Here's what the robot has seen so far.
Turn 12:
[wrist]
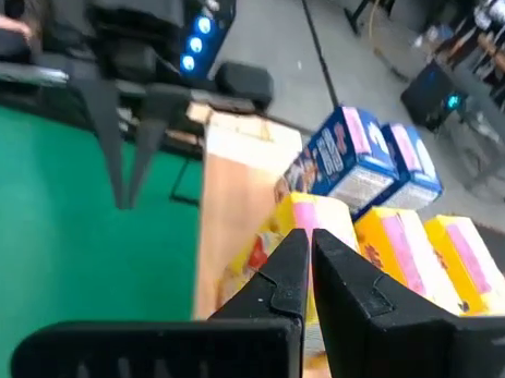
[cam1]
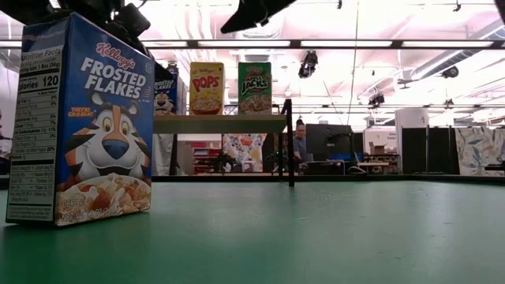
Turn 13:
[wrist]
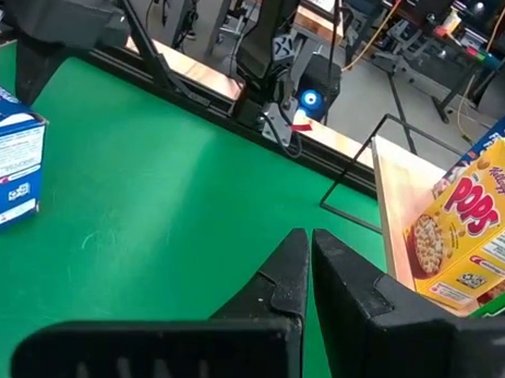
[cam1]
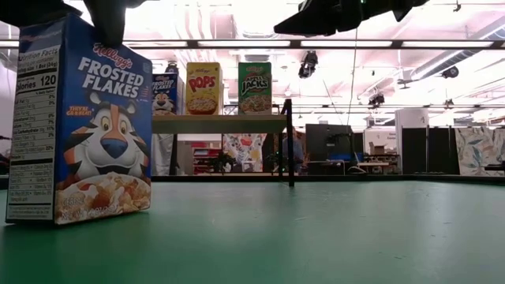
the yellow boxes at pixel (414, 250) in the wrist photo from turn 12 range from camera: 21 centimeters
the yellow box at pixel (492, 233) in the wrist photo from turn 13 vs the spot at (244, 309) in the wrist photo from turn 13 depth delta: 16 centimeters
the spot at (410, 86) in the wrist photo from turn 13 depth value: 443 centimeters
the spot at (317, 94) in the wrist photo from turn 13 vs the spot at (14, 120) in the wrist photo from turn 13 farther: the spot at (317, 94) in the wrist photo from turn 13
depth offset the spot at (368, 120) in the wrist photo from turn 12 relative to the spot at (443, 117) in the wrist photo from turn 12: -287 centimeters
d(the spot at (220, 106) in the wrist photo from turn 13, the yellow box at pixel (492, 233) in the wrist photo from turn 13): 48 centimeters
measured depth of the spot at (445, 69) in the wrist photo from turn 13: 400 centimeters
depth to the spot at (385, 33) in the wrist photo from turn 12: 440 centimeters
